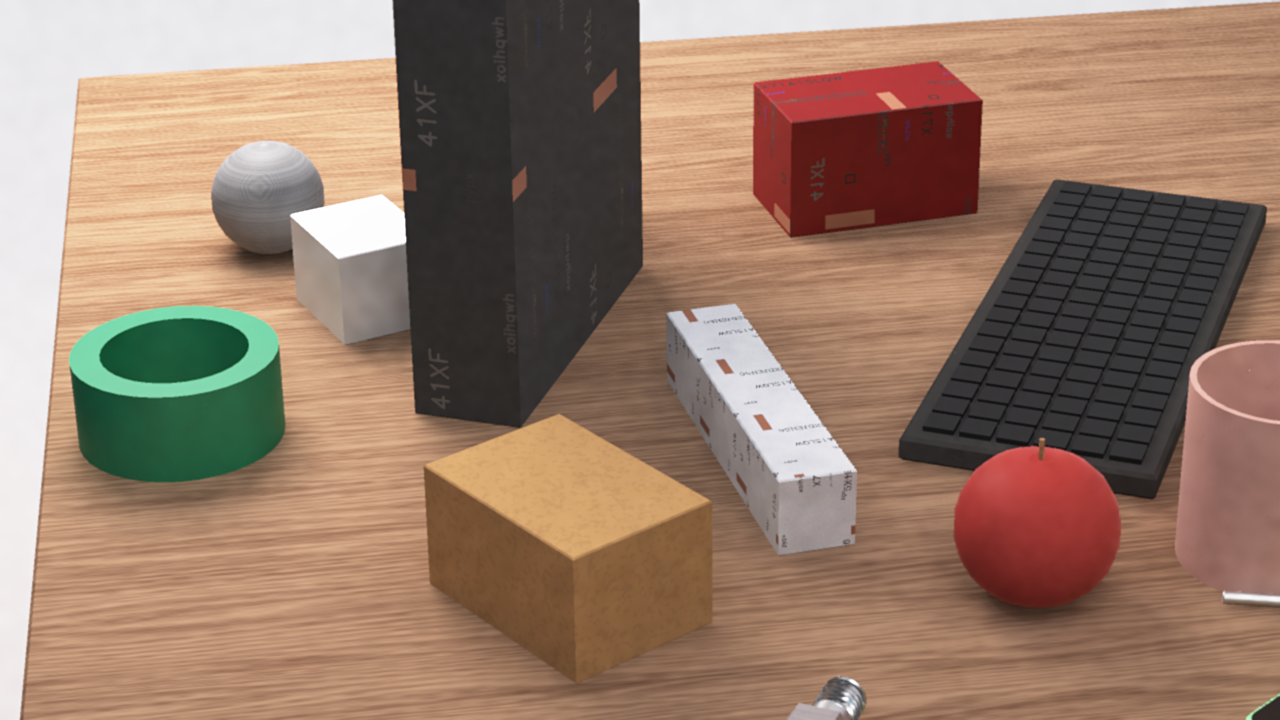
1. Compare the depth of the box at <569, 546> and the keyboard at <1091, 333>; which is closer to the camera? Reply in plain English.
In the comparison between the box at <569, 546> and the keyboard at <1091, 333>, the closer to the camera is the box.
2. Compare the depth of pixel <363, 329> and pixel <11, 296>; which is closer to the camera? Reply in plain English.
In the comparison between pixel <363, 329> and pixel <11, 296>, the closer to the camera is pixel <363, 329>.
3. What's the camera's distance to pixel <87, 385>? In m, please. A rough figure will do. Reply in plain English.
The depth of pixel <87, 385> is 1.4 m.
4. What's the camera depth reading for pixel <606, 55>? In m, please. A rough figure will do. Reply in plain English.
From the viewpoint of this photo, pixel <606, 55> is 1.5 m away.
5. Could you estimate how far pixel <444, 154> is from the camera? In m, please. A rough figure will do. Reply in plain English.
The distance between the lens and pixel <444, 154> is 1.3 m.
